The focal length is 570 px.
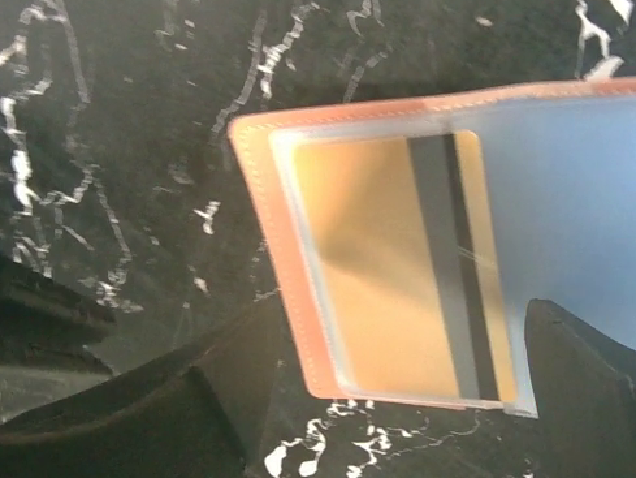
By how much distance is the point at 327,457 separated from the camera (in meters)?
0.252

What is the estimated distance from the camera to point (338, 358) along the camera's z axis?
19.2 cm

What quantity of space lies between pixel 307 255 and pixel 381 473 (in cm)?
11.4

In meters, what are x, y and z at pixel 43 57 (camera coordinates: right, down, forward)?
(-0.100, -0.067, 0.227)

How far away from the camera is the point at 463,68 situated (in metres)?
0.143

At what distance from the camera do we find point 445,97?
14.7 centimetres

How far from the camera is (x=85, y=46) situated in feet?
0.697

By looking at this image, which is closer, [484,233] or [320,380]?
[484,233]

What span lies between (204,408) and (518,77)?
105 mm

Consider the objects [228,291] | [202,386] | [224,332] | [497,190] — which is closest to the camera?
[202,386]

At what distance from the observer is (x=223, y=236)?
22.0 cm

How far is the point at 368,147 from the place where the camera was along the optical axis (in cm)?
15.6

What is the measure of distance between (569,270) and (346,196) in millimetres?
66

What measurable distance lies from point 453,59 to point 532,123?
27mm

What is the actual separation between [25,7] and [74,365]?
137 millimetres

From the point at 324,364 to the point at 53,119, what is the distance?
0.477 feet

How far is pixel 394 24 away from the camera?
0.148 meters

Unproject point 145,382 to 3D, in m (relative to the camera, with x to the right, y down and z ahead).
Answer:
(-0.027, 0.023, 0.095)

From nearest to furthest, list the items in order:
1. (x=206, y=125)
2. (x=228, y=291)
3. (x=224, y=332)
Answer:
(x=224, y=332), (x=206, y=125), (x=228, y=291)

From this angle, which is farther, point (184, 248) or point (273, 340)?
point (184, 248)

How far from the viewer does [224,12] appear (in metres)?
0.175

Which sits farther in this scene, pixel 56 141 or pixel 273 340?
pixel 56 141

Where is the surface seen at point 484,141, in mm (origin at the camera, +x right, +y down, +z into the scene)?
(43, -26, 142)
